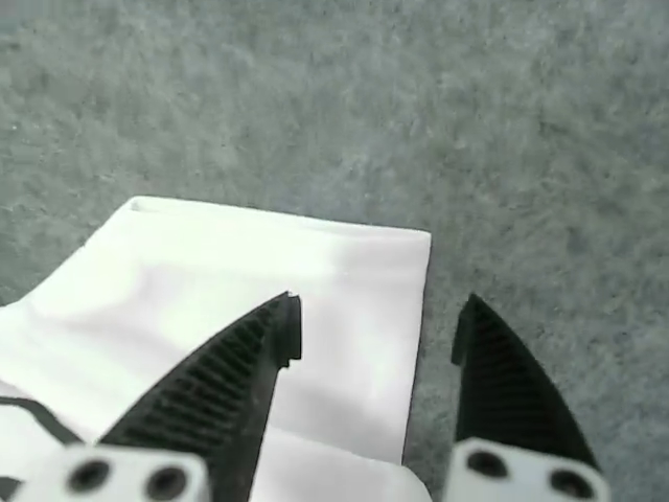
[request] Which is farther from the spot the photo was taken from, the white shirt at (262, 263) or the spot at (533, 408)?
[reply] The white shirt at (262, 263)
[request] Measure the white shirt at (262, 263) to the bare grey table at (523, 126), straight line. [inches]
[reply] 3.3 inches
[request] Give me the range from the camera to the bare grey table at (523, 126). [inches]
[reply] 5.1 inches
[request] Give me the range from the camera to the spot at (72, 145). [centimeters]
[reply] 13.8 centimeters
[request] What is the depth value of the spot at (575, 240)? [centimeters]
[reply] 13.8 centimeters
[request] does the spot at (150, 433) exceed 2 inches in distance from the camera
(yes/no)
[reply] Yes
